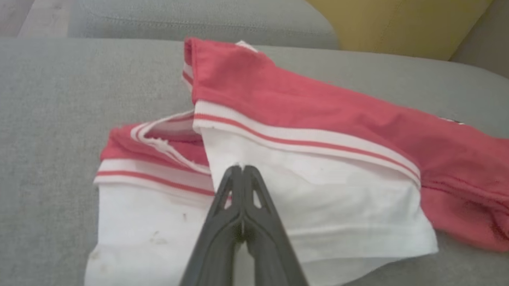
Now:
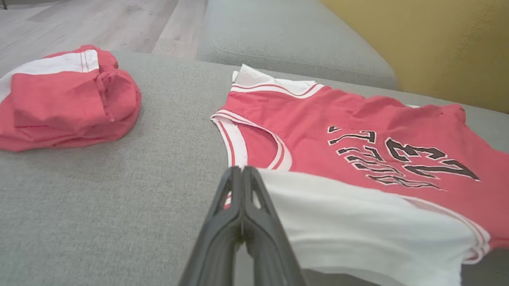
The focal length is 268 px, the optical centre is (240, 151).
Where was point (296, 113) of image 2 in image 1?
hidden
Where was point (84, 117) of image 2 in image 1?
out of view
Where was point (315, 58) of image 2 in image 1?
[238, 16]
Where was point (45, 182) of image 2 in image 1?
out of view
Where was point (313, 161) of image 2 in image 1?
hidden
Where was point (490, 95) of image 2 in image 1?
[435, 43]
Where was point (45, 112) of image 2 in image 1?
out of view
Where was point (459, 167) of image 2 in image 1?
hidden
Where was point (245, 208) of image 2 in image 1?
on the gripper
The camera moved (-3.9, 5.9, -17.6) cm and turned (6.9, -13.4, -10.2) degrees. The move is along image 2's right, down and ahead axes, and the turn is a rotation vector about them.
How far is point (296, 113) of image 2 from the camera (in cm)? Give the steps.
In image 1: hidden, so can't triangulate
Depth by eye ~ 36.5 cm
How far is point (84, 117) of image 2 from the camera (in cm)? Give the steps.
In image 1: out of view, so can't triangulate
Depth by eye ~ 24.2 cm
